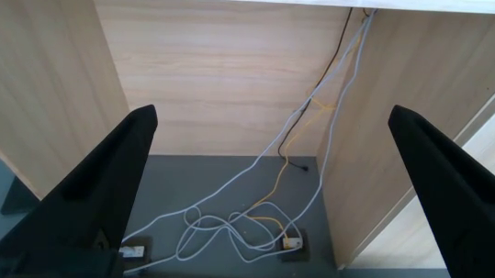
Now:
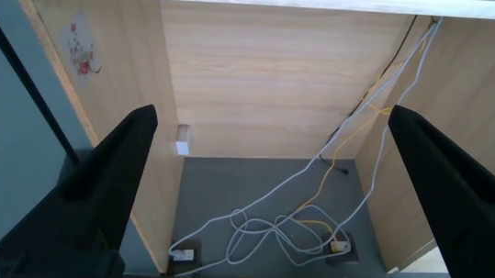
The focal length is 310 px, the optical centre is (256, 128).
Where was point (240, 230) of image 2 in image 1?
[192, 227]
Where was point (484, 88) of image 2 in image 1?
[404, 80]
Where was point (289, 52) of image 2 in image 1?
[230, 48]
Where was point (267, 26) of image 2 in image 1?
[203, 21]
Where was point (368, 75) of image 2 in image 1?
[314, 71]
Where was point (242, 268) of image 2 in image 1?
[192, 264]
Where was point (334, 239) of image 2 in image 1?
[285, 236]
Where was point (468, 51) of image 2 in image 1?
[394, 44]
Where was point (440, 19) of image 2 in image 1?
[372, 13]
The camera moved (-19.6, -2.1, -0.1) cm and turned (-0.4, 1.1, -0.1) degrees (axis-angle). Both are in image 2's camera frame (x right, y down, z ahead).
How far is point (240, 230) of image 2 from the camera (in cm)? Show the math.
Same point in image 1: (192, 227)
Lens distortion: small
With the camera's turn undone = (192, 227) rotated by (0.4, -1.1, 0.1) degrees = (186, 225)
Parallax in x = 186 - 240 = -54 px
Pixels from centre = 186 - 256 = -70 px
Depth = (focal length * move right - pixels from centre * move ahead) / parallax = (310 * (-19.6) - (-70) * (-0.1)) / (-54) = (-6076 - 7) / (-54) = -6083 / (-54) = 112.6 cm
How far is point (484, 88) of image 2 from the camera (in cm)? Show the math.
Same point in image 1: (404, 80)
Lens distortion: small
With the camera's turn undone = (404, 80) rotated by (0.4, -1.1, 0.1) degrees = (397, 78)
Parallax in x = 397 - 484 = -87 px
Pixels from centre = 397 - 256 = 141 px
Depth = (focal length * move right - pixels from centre * move ahead) / parallax = (310 * (-19.6) - 141 * (-0.1)) / (-87) = (-6076 - (-14.1)) / (-87) = -6061.9 / (-87) = 69.7 cm
